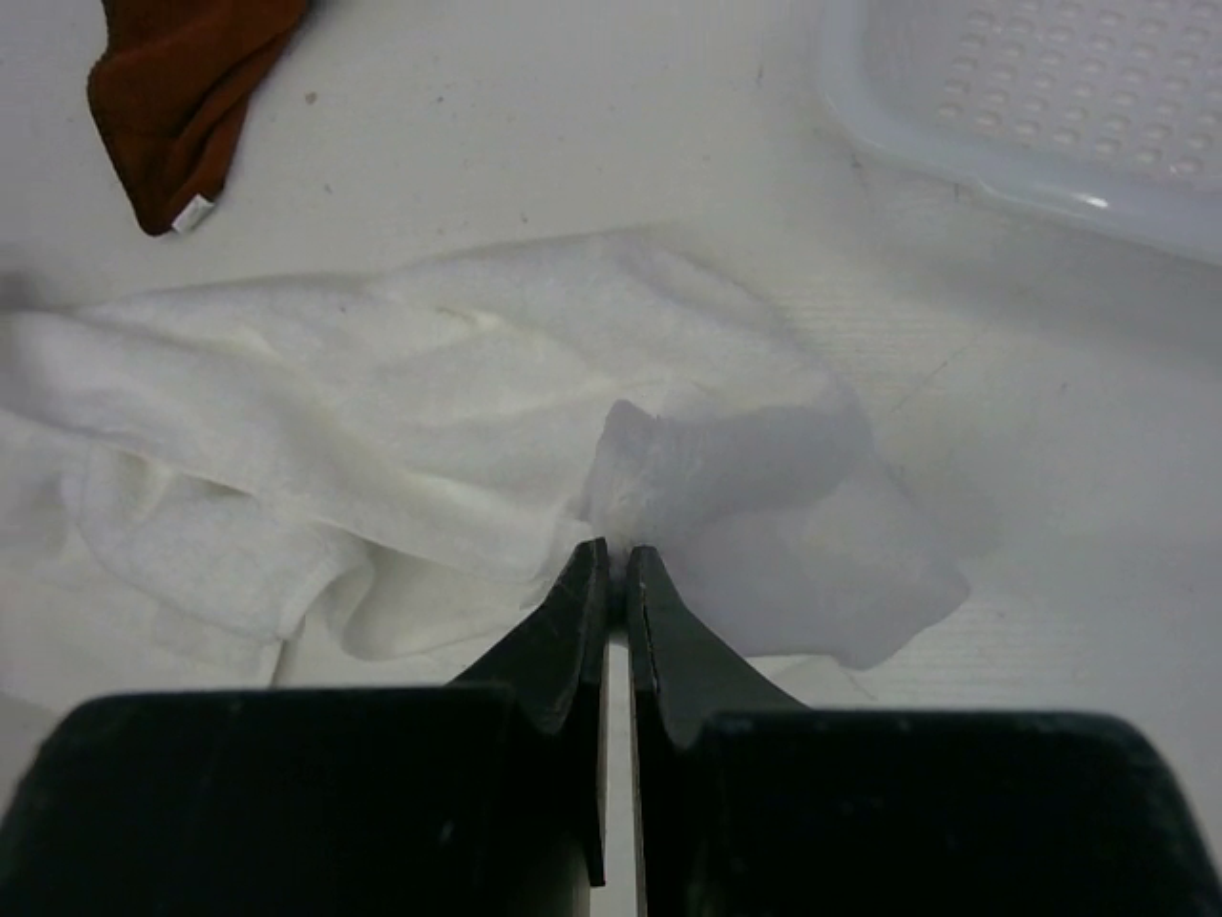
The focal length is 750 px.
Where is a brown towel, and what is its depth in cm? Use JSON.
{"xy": [180, 67], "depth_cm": 36.2}
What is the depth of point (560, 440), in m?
0.334
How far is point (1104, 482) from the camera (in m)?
0.314
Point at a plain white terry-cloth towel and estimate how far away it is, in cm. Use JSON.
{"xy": [308, 440], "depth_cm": 35.2}
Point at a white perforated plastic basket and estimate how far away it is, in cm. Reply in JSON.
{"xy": [1075, 109], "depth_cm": 30.6}
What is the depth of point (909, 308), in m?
0.326
